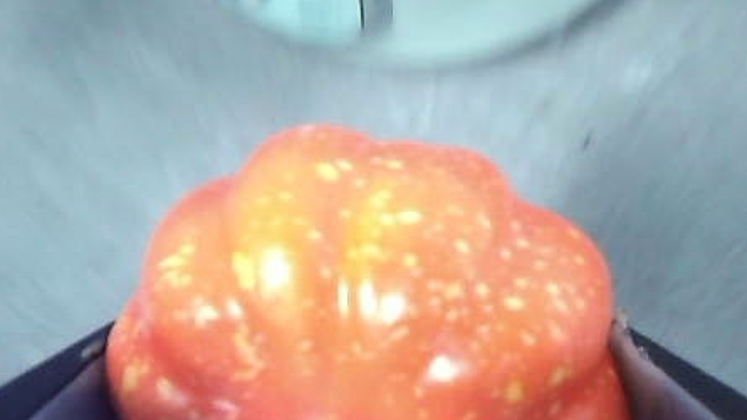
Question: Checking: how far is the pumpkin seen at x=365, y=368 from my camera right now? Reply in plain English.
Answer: Maybe 9.7 centimetres.

